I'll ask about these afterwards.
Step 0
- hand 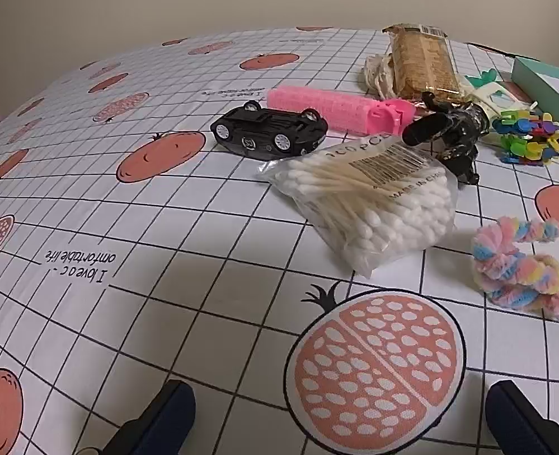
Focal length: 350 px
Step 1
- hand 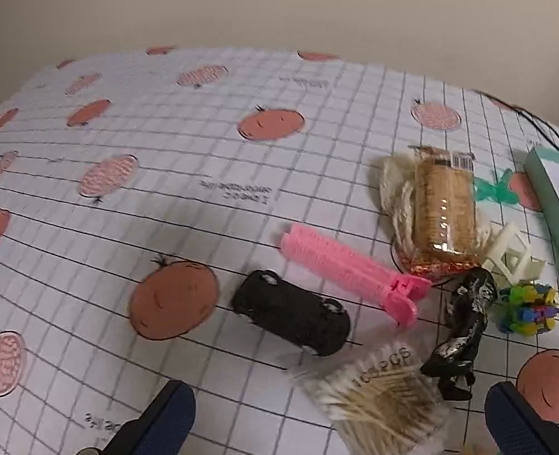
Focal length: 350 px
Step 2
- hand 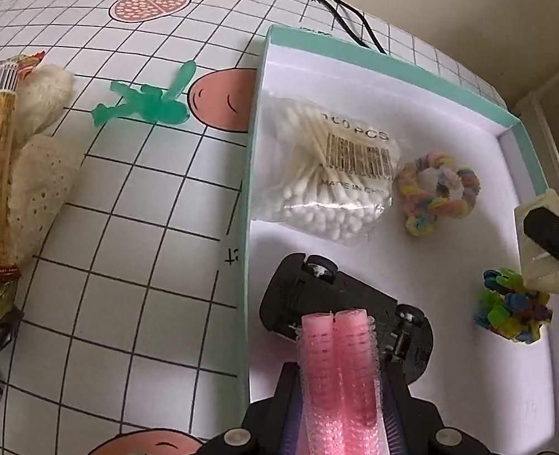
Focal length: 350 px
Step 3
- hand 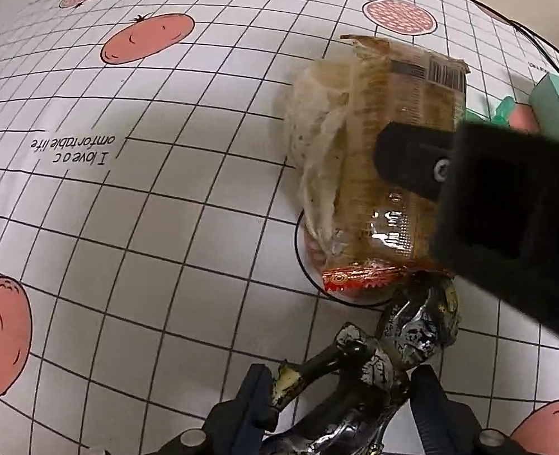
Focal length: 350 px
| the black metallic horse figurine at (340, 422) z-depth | 8.9 cm |
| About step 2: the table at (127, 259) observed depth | 14.3 cm |
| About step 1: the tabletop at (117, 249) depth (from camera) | 26.9 cm |
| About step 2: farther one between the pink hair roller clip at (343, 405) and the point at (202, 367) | the point at (202, 367) |
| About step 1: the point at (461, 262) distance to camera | 21.6 cm |
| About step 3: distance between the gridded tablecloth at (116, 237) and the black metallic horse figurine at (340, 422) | 12.1 cm |
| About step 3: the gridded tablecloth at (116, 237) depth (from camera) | 14.5 cm |
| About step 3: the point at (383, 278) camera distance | 11.6 cm |
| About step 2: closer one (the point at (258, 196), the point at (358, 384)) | the point at (358, 384) |
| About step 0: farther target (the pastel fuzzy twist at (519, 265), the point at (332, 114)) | the point at (332, 114) |
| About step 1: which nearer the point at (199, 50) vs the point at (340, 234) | the point at (340, 234) |
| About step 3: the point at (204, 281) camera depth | 13.8 cm |
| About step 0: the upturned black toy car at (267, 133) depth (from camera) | 19.4 cm |
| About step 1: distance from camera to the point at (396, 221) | 24.6 cm |
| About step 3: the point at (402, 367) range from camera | 9.7 cm |
